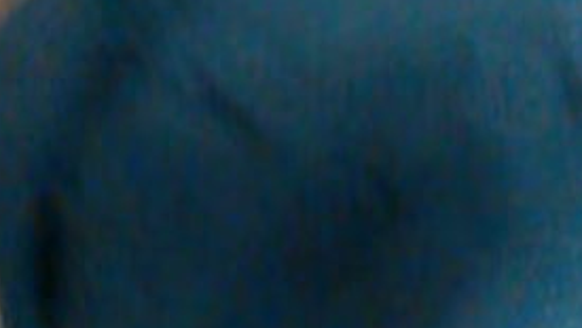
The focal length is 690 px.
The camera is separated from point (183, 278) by 24.7 cm.
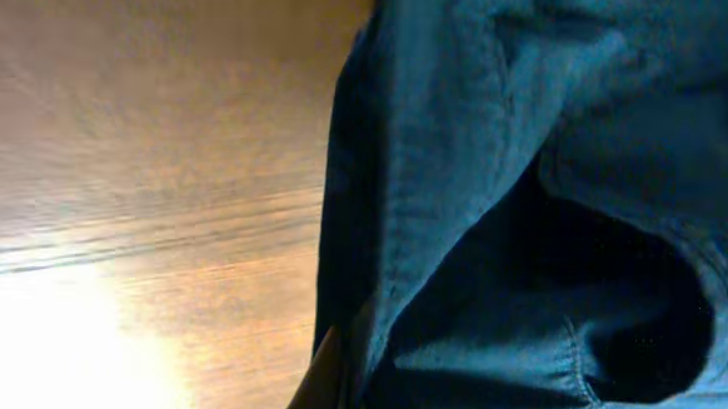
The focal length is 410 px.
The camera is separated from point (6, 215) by 17.2 cm.
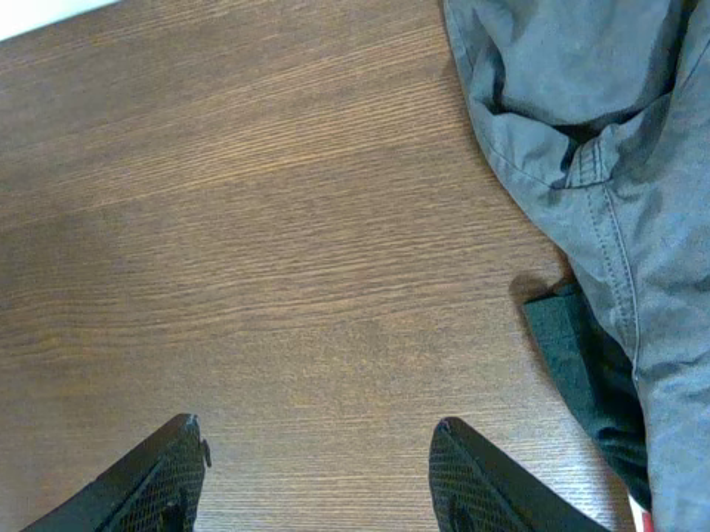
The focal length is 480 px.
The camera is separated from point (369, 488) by 30.4 cm.
